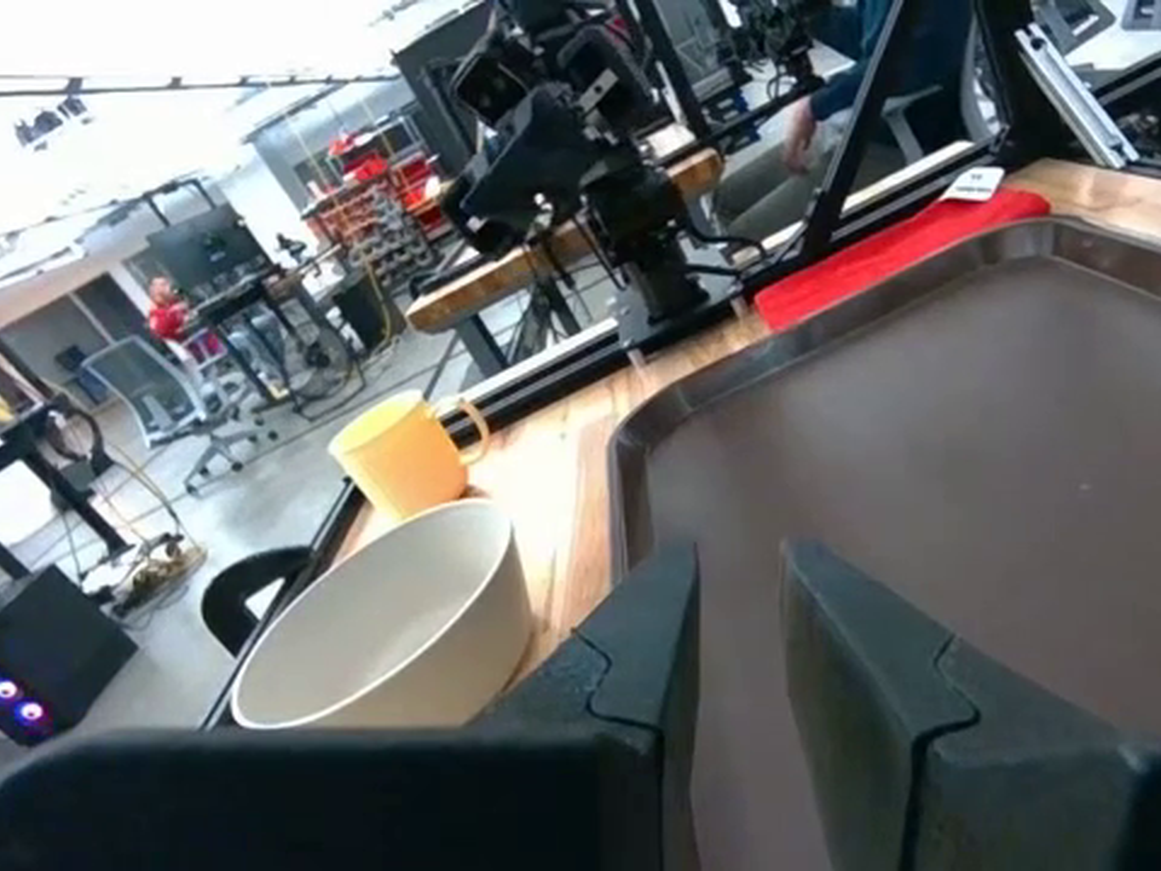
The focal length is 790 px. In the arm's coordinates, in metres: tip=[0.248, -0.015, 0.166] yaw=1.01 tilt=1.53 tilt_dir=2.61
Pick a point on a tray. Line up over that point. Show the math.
Tray: pixel (1099, 431)
Spot straight below the gripper: below the image
Gap right in the image ≈ 0.130 m
Gap up in the image ≈ 0.247 m
Image right, in the arm's axes = (cos(yaw), sin(yaw)) = (cos(1.01), sin(1.01)) = (0.532, 0.847)
Image up, in the arm's axes = (-sin(yaw), cos(yaw)) = (-0.847, 0.532)
Move = gap right × image right + gap up × image up = 0.130 × (0.532, 0.847) + 0.247 × (-0.847, 0.532) = (-0.140, 0.242) m
Goal = tip + move = (0.248, -0.015) + (-0.140, 0.242) = (0.108, 0.227) m
Length of the move = √((-0.140)² + 0.242²) = 0.280 m
Lined up already (within 0.02 m)? 0.280 ≥ 0.02, so no
